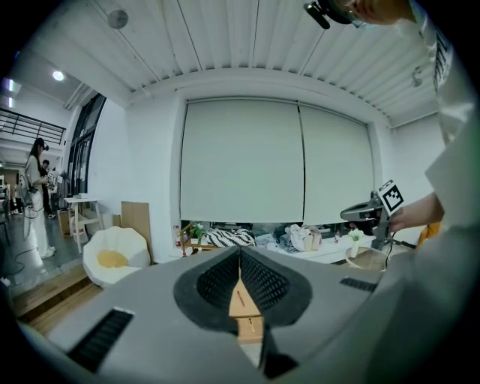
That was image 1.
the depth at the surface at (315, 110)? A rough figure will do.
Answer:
5 ft.
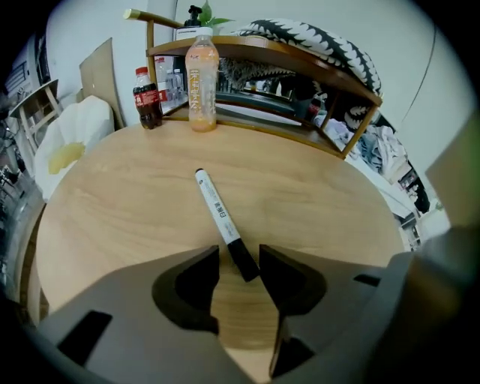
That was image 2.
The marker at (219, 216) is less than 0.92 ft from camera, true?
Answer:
Yep.
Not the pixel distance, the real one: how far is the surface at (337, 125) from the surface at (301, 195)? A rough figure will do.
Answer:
3 ft.
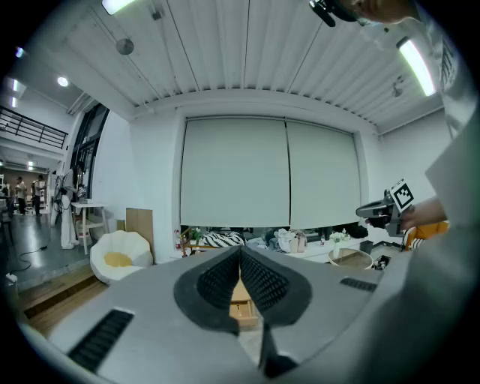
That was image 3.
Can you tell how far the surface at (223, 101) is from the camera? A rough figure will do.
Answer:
5 ft.
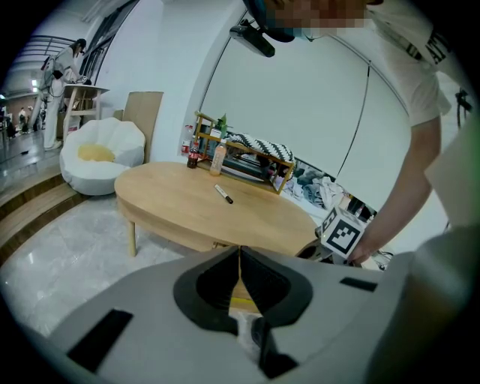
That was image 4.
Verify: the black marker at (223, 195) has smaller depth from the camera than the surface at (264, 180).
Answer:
Yep.
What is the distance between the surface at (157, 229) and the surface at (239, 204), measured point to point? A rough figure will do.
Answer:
1 ft.
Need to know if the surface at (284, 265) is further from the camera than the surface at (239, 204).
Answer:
Nope.
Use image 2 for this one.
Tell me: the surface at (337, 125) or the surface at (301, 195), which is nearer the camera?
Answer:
The surface at (301, 195).
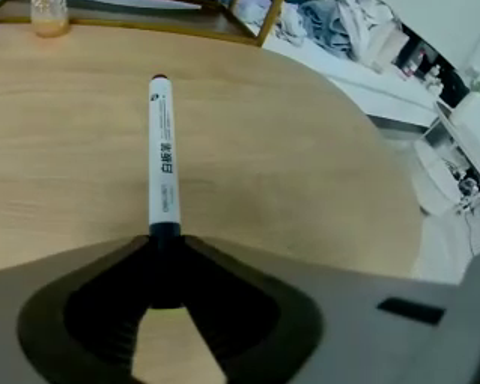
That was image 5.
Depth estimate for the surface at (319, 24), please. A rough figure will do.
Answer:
3 ft.
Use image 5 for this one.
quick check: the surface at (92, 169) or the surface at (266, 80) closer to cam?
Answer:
The surface at (92, 169).
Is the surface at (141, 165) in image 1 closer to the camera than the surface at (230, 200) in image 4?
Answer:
Nope.
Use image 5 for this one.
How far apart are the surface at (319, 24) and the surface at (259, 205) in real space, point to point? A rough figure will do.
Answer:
4 ft.
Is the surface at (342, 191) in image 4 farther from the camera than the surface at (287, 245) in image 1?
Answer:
Nope.
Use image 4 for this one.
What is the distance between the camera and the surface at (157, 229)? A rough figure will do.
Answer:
1 ft.
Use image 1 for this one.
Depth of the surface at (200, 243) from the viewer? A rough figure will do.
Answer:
3 ft.
